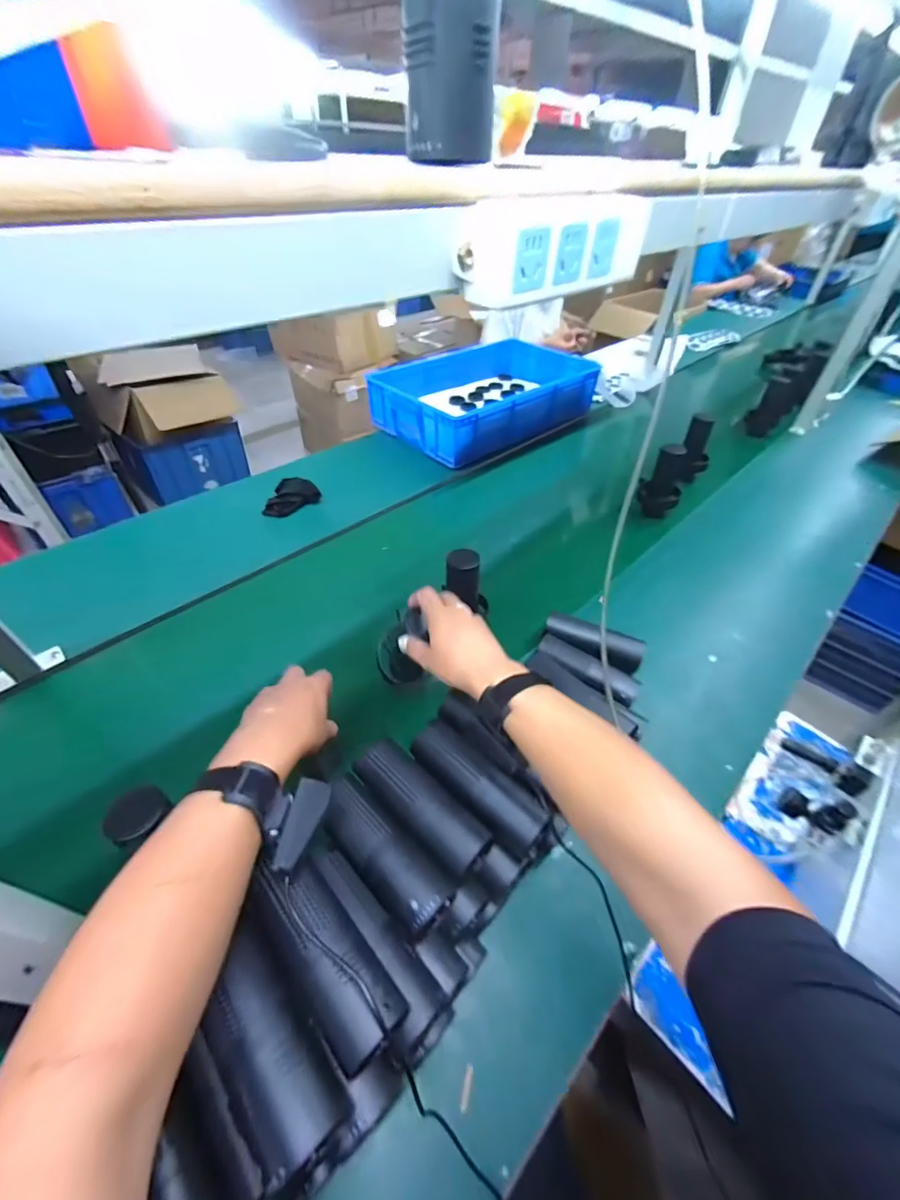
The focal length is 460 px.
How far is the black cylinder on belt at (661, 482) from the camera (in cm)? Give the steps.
Edge pixels: (666, 445), (657, 519)
Physical span ~ 17.3 cm
Span in the image = sqrt((666 - 657)**2 + (519 - 445)**2) = 75 px
Distance = focal length * physical span / span in the image = 460 * 17.3 / 75 = 106.1 cm
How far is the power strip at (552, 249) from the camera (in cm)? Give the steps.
Edge pixels: (453, 265), (650, 218)
Physical span ~ 13.9 cm
Span in the image = sqrt((650 - 453)**2 + (265 - 218)**2) = 203 px
Distance = focal length * physical span / span in the image = 460 * 13.9 / 203 = 31.5 cm
